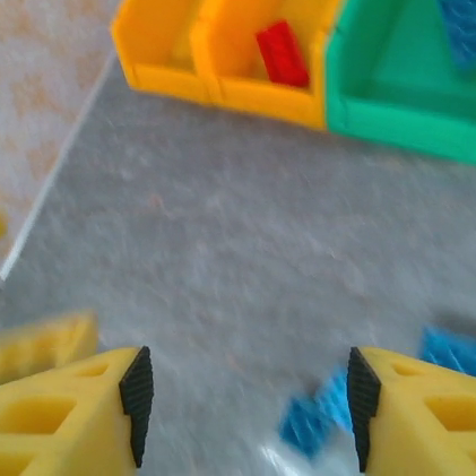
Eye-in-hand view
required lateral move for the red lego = right
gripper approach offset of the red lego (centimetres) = 34
